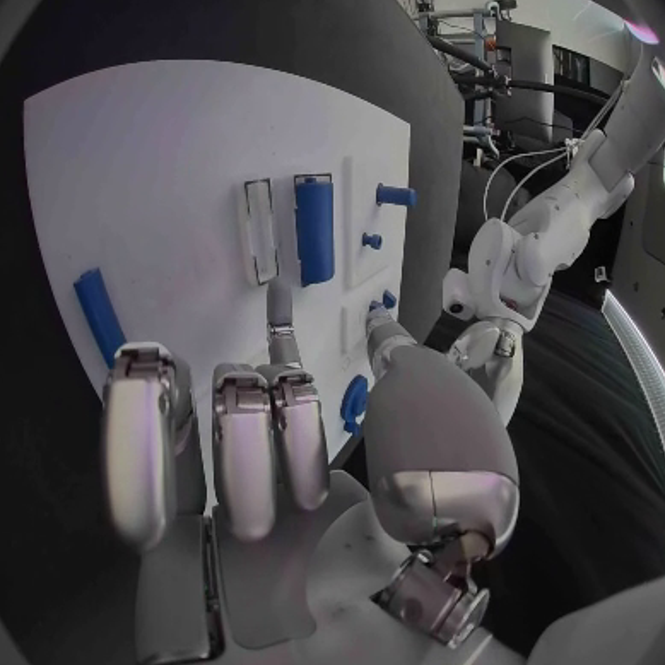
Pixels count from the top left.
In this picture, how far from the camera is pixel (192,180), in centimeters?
10.3 centimeters
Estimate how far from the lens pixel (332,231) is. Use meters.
0.160 meters
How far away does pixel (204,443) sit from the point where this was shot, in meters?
0.138 meters
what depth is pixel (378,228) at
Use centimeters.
25.7 centimeters
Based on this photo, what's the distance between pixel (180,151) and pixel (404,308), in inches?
15.4 inches
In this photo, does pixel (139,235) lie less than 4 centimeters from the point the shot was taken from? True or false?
false
